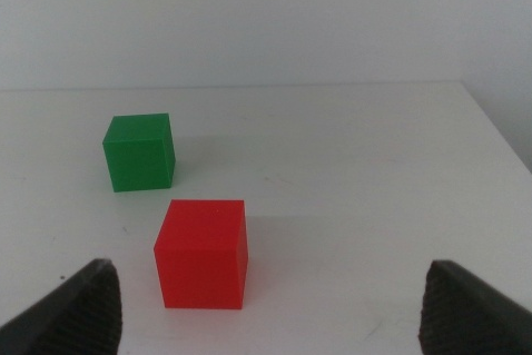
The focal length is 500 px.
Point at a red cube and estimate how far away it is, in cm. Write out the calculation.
Pixel: (204, 254)
Edge pixels: (200, 200), (200, 308)
Apparent size = 308 - 200 = 108 px
Physical size ≈ 6.8 cm
Distance from the camera = focal length × physical size / apparent size = 500 × 6.8 / 108 = 31.5 cm
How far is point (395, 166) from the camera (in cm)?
46.2
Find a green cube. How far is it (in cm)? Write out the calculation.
Pixel: (139, 150)
Edge pixels: (136, 114), (142, 190)
Apparent size = √((142 - 136)² + (190 - 114)²) = 76 px
Physical size ≈ 6.7 cm
Distance from the camera = focal length × physical size / apparent size = 500 × 6.7 / 76 = 44.1 cm
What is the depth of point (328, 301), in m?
0.32
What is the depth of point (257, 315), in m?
0.32
